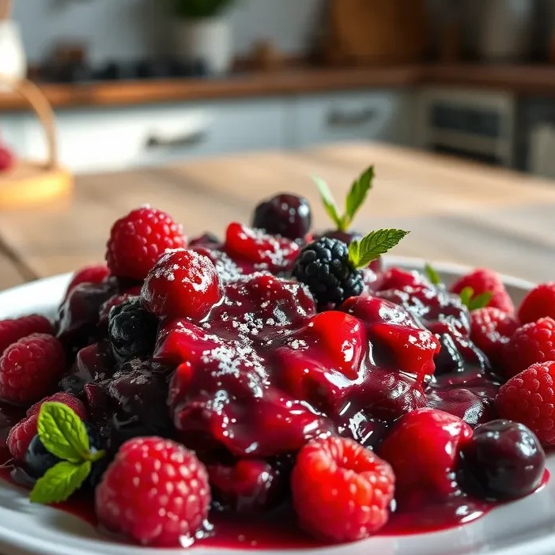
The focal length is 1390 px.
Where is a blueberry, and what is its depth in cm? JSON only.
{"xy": [501, 461], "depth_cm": 29.8}
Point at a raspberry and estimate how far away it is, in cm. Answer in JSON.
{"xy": [154, 492], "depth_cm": 27.8}
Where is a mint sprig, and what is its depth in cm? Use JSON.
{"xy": [66, 449], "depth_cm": 29.6}
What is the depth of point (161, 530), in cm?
27.8
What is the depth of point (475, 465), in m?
0.302
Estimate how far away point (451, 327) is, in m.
0.357
